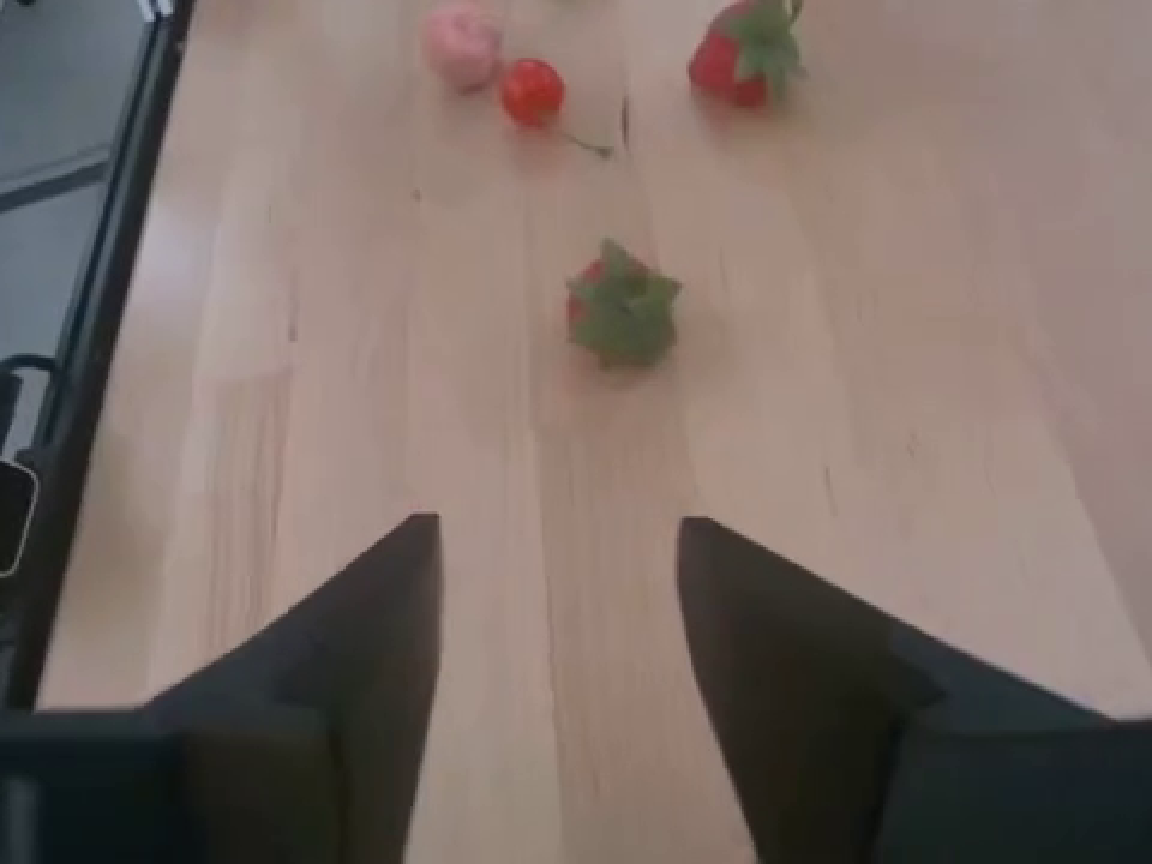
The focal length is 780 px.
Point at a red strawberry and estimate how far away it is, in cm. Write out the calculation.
Location: (742, 68)
Endpoints: (694, 54), (798, 54)
Apparent size = 798 − 694 = 104 px
Physical size ≈ 3.5 cm
Distance from the camera = focal length × physical size / apparent size = 780 × 3.5 / 104 = 26.2 cm
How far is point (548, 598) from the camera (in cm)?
22.9
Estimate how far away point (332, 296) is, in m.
0.31
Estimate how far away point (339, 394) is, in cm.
28.7
